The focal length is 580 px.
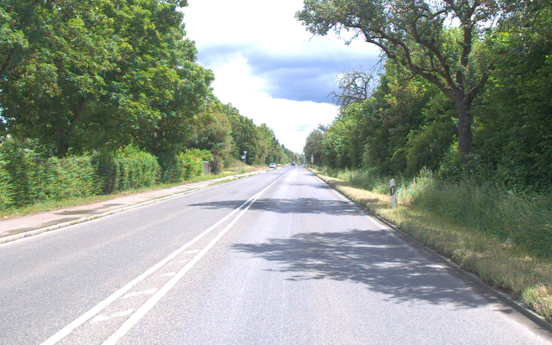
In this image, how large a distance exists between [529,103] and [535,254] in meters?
7.20

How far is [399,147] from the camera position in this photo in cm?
3446

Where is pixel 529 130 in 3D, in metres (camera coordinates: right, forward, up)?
(7.03, 15.80, 1.10)

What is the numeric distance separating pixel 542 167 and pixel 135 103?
798 inches

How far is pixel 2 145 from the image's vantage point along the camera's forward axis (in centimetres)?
2192

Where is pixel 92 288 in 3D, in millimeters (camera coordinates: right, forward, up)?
(-2301, 7482, -1388)

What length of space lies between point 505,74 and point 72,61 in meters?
15.9

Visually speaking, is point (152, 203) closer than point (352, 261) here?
No

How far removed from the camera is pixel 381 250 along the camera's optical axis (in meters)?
10.7

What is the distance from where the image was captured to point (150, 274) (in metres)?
8.36

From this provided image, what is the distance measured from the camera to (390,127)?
3742 centimetres

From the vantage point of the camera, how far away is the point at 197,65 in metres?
43.5

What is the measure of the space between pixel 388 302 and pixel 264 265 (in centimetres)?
281

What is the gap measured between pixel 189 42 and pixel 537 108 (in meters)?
34.3

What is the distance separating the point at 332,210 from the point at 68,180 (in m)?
12.5

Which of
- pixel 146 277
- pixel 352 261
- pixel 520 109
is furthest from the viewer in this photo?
pixel 520 109

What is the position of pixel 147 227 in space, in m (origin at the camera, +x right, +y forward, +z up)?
(-3.25, 15.06, -1.33)

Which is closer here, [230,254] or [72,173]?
[230,254]

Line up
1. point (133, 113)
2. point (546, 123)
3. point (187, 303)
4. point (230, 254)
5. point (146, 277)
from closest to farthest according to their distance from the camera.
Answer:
point (187, 303), point (146, 277), point (230, 254), point (546, 123), point (133, 113)

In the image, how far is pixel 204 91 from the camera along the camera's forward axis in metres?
43.6

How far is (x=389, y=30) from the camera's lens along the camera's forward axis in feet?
71.0

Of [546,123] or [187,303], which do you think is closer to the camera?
[187,303]

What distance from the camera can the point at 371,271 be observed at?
8482mm
